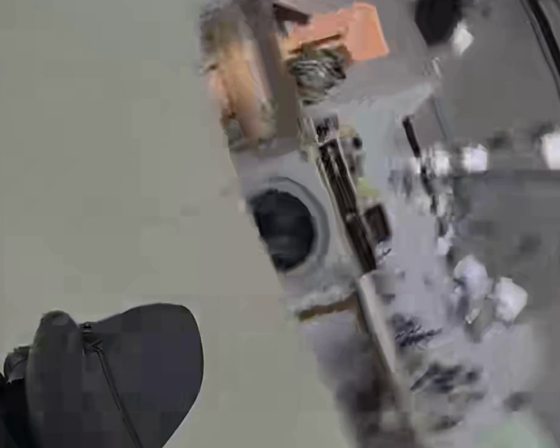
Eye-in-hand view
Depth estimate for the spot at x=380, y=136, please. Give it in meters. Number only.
8.09
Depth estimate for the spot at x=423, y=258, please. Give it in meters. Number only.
7.93
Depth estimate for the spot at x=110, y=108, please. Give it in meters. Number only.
0.39
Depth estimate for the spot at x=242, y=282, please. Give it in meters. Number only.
0.71
